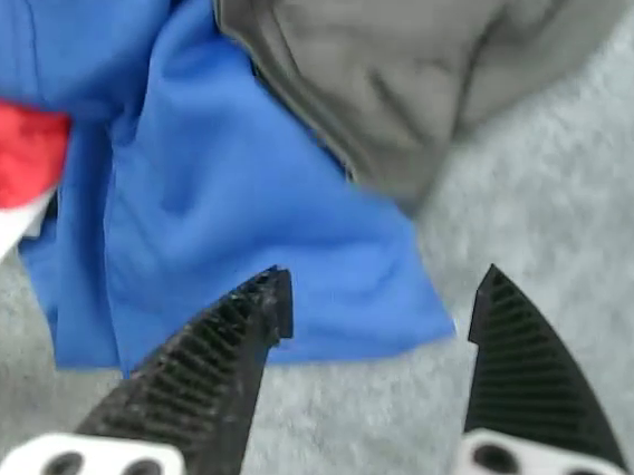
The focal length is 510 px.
**Question:** 10 centimetres: is point (373, 96) farther than that from the camera? Return a boolean.
**Answer:** true

**Question:** What distance is there between point (588, 142) and the grey shirt at (420, 59) (centimetres)?
**Answer:** About 7.8 centimetres, straight-line.

**Question:** Need depth of point (55, 313) from the camera. Give it in centimetres.
**Answer:** The camera is 22.7 centimetres from point (55, 313).

**Question:** How far away from the viewer does the grey shirt at (420, 59) sit (centimetres)?
**Answer:** Somewhere near 20.4 centimetres.

**Question:** Distance of point (588, 142) from the lens (centimetres)?
**Answer:** Somewhere near 21.3 centimetres.

